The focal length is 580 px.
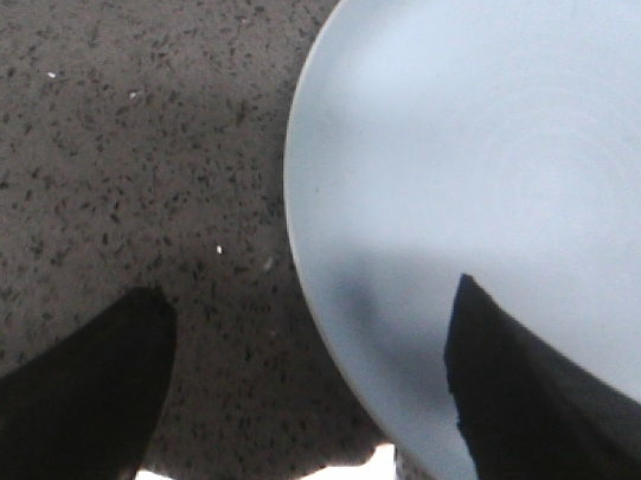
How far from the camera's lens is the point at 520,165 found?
18.8cm

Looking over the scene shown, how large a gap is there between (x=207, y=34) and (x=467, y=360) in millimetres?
130

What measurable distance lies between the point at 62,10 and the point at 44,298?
0.09 metres

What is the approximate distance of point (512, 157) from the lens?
187 mm

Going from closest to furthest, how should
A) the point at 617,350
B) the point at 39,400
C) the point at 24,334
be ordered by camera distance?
the point at 39,400 < the point at 24,334 < the point at 617,350

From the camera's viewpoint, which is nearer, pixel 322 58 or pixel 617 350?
pixel 322 58

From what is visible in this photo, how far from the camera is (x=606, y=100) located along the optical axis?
0.19 meters

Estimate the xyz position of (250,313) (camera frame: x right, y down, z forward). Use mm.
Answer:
(-20, 21, 171)

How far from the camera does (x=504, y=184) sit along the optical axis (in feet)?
0.61

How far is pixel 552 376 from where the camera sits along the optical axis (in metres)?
0.09

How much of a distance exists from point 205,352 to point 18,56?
10.5 cm

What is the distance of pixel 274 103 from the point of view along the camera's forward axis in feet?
0.59

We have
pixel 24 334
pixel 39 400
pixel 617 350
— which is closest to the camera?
pixel 39 400

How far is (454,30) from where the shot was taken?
185 mm

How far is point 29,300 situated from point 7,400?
3.83 inches

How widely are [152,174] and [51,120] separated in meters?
0.03

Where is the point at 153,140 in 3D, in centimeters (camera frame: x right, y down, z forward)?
(-5.1, -3.0, 17.4)

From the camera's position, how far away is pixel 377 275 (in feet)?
0.57

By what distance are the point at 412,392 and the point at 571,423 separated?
96mm

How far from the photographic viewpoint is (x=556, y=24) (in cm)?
19.2

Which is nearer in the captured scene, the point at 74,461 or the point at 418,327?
the point at 74,461

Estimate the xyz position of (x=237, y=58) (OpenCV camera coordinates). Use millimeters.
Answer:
(-27, -58, 182)
